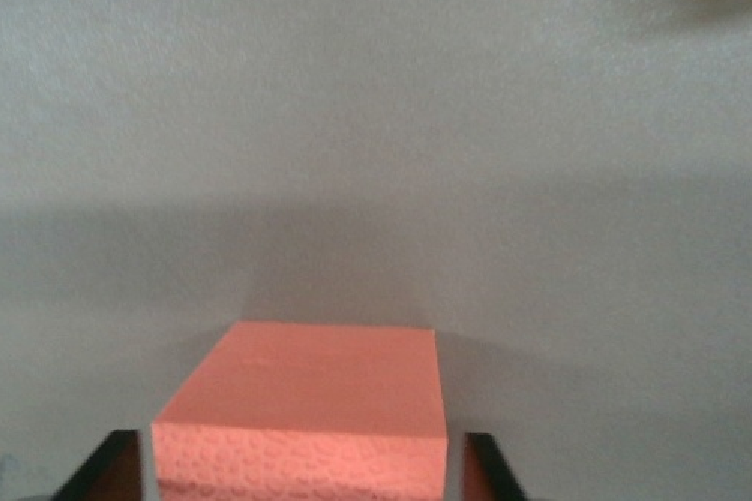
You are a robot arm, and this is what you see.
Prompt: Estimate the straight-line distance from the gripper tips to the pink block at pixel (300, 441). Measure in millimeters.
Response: roughly 56 mm

